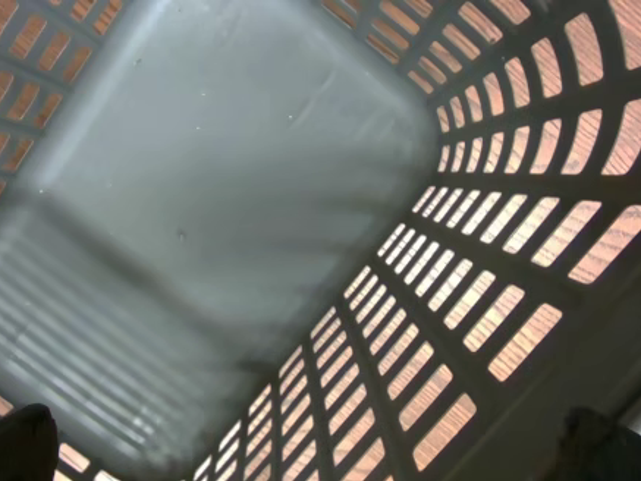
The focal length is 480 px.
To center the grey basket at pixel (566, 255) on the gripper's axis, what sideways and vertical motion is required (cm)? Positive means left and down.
-8.5, -0.9
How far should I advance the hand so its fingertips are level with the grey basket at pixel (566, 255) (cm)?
6.5
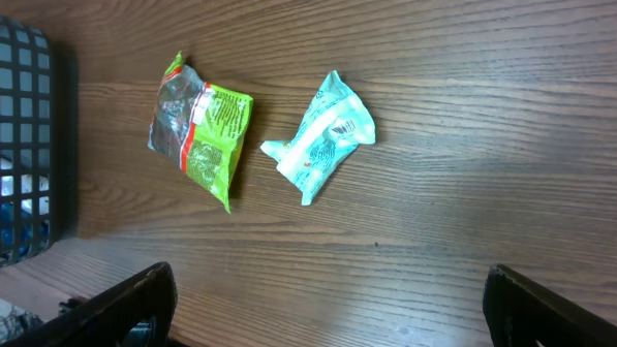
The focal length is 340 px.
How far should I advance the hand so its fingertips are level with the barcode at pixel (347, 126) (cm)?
23.8
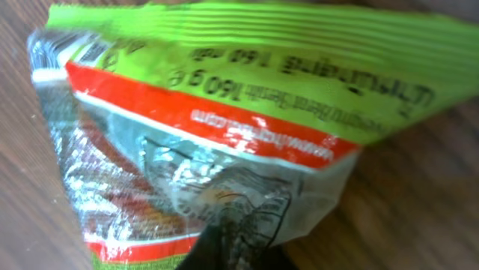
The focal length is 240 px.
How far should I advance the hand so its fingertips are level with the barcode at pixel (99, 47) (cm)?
3.1
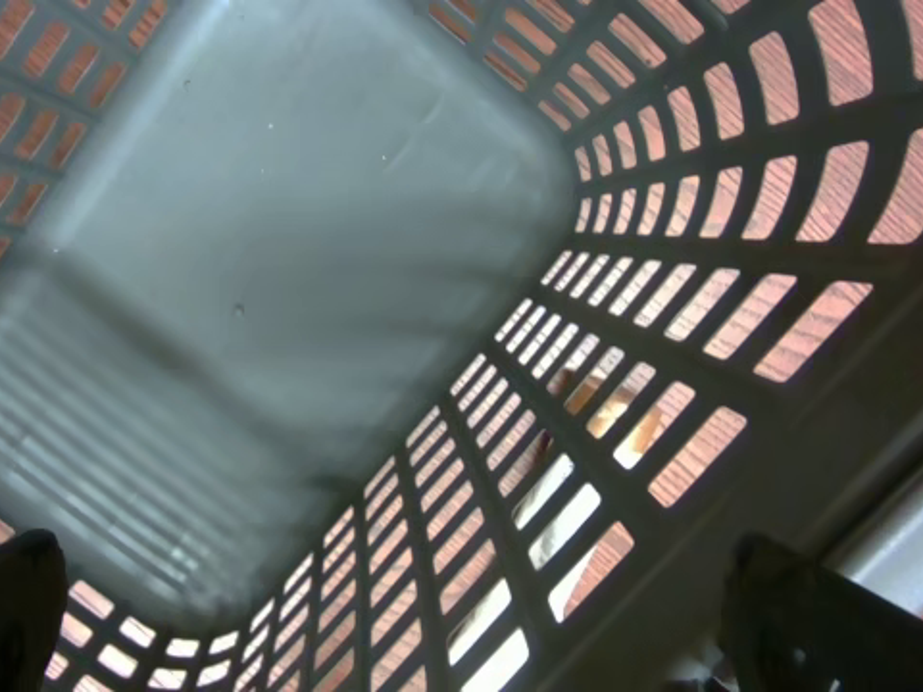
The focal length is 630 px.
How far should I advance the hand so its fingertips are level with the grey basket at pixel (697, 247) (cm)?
12.9
